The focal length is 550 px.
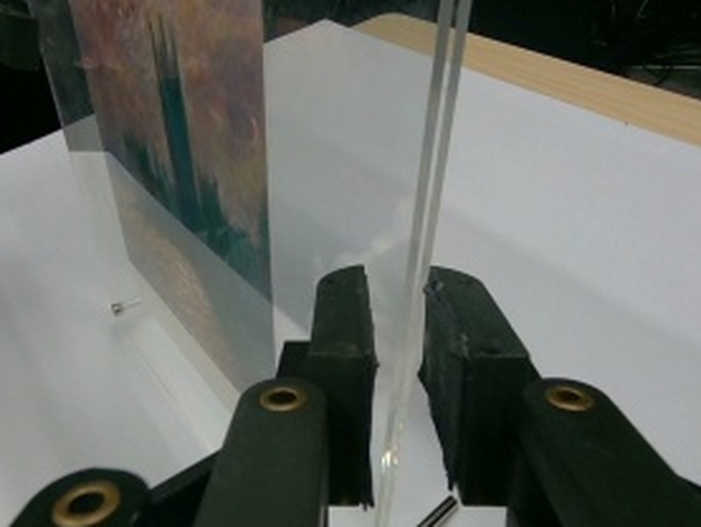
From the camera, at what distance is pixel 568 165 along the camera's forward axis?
1.342 ft

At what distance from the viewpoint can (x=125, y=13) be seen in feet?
0.614

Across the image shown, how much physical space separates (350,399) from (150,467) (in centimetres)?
23.4

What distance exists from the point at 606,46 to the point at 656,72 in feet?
0.629

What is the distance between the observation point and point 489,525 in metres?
0.227

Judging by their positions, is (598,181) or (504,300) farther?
(598,181)

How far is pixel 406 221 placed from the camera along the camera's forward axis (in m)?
0.091

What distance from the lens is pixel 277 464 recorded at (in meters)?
0.057

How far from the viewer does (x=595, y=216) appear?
36.2cm

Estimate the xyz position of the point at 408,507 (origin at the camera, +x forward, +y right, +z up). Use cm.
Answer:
(23.7, 2.5, -10.7)

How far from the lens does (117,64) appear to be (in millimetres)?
208

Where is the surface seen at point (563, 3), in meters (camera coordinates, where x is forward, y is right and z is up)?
(1.618, 0.620, 0.756)

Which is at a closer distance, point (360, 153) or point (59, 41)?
point (360, 153)

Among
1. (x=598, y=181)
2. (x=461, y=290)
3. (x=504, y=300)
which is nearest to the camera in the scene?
(x=461, y=290)

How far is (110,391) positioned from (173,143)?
7.12 inches

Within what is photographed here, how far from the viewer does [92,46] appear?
0.729 feet

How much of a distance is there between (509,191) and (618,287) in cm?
11.2

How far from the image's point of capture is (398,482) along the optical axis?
0.807 ft

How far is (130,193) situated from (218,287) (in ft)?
0.267

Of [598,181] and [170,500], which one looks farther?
[598,181]

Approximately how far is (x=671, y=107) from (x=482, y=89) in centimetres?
16.2

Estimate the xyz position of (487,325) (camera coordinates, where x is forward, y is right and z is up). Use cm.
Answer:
(8.1, 2.0, -0.9)

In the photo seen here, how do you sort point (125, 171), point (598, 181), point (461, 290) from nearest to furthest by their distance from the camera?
point (461, 290)
point (125, 171)
point (598, 181)
